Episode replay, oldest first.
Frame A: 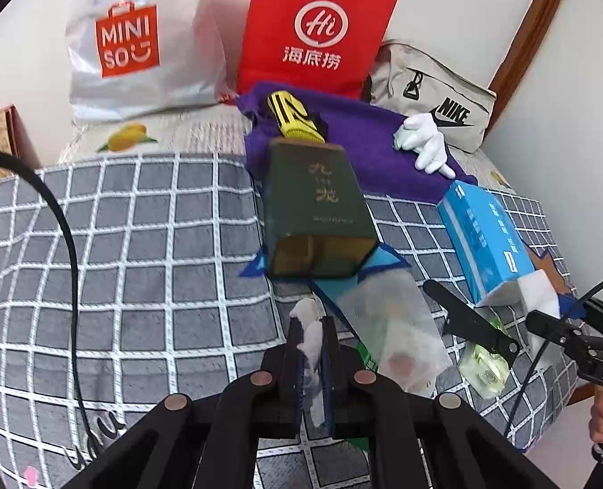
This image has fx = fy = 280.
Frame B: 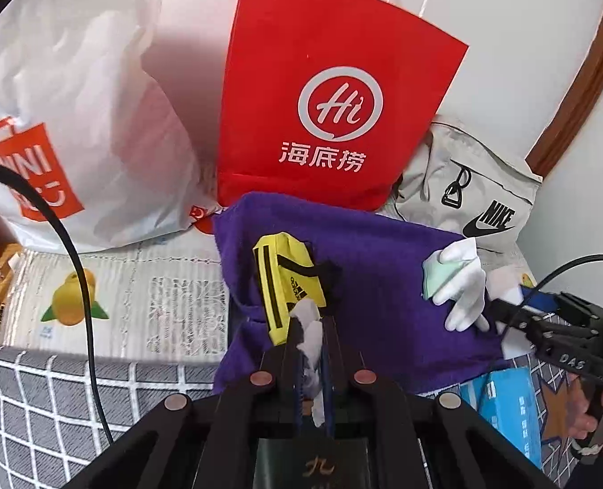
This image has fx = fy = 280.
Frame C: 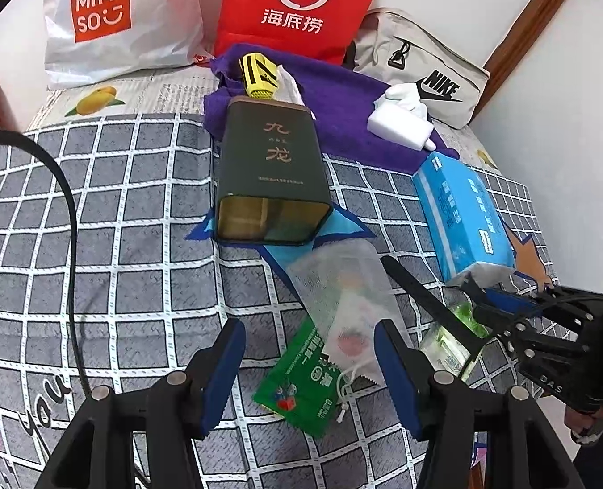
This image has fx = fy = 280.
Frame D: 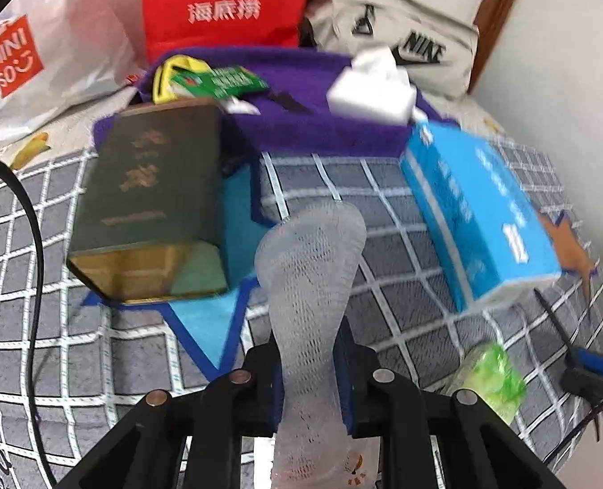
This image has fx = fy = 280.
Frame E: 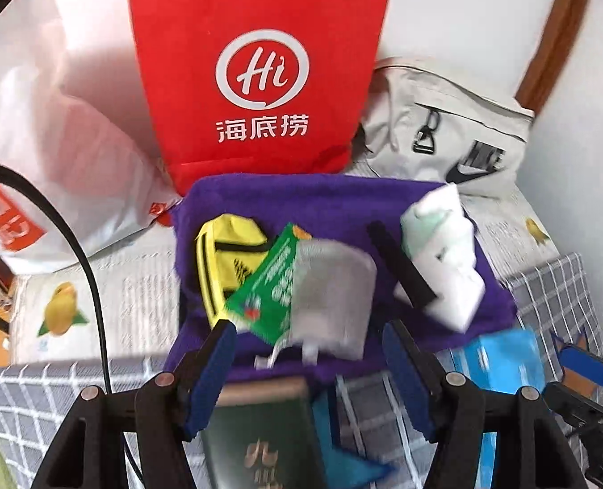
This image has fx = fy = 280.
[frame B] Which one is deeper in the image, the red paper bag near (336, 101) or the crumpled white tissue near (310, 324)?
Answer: the red paper bag
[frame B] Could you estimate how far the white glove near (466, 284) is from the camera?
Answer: 29.1 cm
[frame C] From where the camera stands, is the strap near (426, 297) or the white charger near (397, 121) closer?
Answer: the strap
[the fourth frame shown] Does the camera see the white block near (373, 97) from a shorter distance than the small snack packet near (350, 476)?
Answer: no
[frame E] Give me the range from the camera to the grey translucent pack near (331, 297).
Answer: 23.3 cm
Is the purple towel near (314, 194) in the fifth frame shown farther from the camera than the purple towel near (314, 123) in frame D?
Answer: yes
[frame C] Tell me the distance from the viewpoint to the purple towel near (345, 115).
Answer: 36.2 cm
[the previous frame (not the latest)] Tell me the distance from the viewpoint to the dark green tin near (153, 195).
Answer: 11.0 cm
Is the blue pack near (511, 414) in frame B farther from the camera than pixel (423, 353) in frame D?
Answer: yes
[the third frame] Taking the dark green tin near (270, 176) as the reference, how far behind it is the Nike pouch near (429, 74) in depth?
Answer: 23.3 cm
